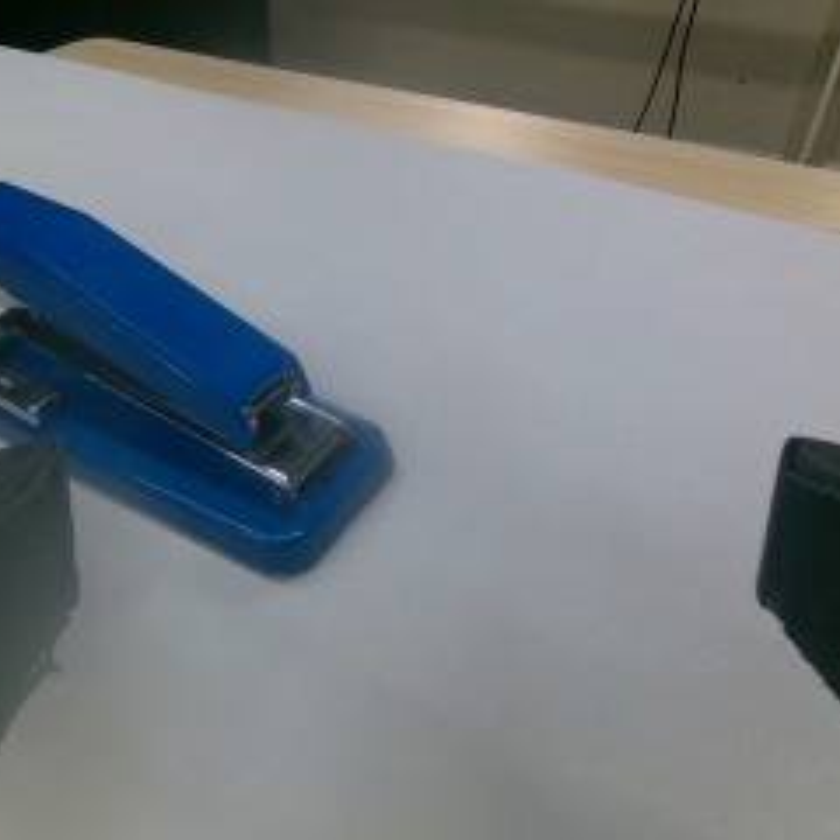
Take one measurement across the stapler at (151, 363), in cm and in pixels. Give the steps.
True size ≈ 5.8 cm
Opposite edges: (87, 479), (193, 289)
Apparent size = √((193 − 87)² + (479 − 289)²) = 218 px
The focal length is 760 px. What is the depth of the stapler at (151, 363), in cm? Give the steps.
Depth = focal length × true size ÷ apparent size = 760 × 5.8 ÷ 218 = 20.2 cm
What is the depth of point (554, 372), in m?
0.228
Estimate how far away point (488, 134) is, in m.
0.411
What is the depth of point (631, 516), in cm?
18.6
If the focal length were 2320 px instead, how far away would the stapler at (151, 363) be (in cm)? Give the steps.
Depth = focal length × true size ÷ apparent size = 2320 × 5.8 ÷ 218 = 61.7 cm
